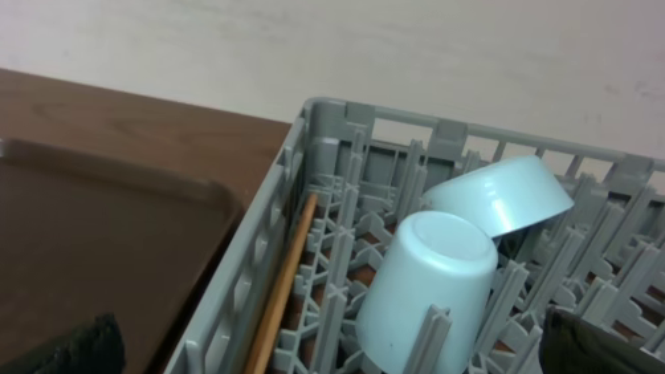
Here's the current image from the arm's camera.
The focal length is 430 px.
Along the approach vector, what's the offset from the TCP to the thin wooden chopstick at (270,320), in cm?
15 cm
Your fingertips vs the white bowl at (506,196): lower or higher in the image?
lower
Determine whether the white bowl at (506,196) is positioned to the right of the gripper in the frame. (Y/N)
Y
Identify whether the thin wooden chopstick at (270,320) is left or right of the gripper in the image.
left
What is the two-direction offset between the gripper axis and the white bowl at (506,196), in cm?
right: 13 cm, then down: 6 cm
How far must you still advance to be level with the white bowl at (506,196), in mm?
199 mm
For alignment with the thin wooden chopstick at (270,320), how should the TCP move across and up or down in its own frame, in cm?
left: 3 cm, then down: 12 cm
